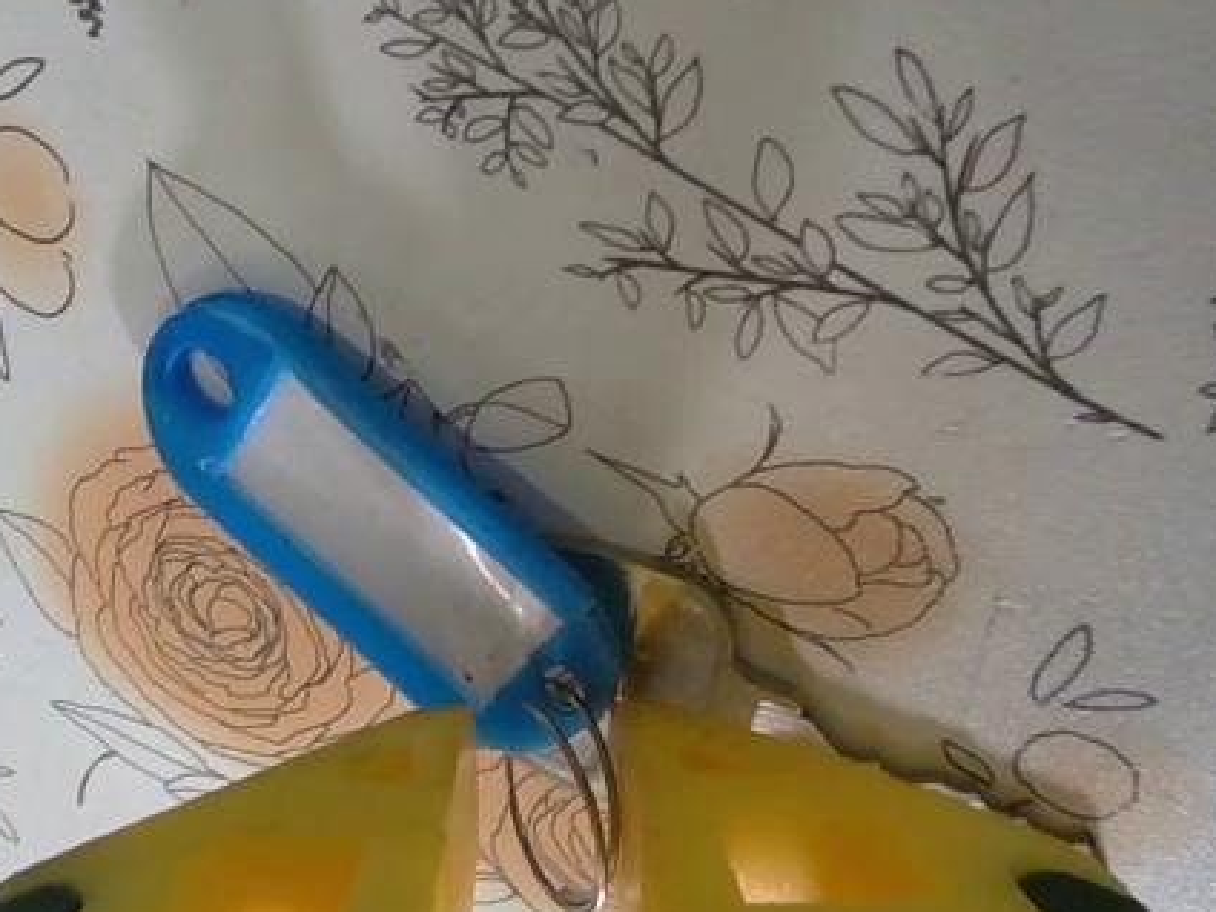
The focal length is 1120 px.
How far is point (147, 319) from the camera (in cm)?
9.7
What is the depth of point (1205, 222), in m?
0.067
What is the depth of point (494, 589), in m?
0.091
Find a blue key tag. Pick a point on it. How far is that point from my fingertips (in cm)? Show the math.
Where the fingertips would meet: pixel (544, 758), depth: about 9.3 cm
Blue key tag: pixel (345, 503), depth: about 9.4 cm
Forward = object depth - fingertip depth = 9.4 - 9.3 = 0.1 cm
Right of the fingertips: about -1.7 cm
Down from the fingertips: about -2.1 cm
Total distance = sqrt(forward^2 + right^2 + down^2) = sqrt(0.1^2 + (-1.7)^2 + (-2.1)^2) = 2.7 cm
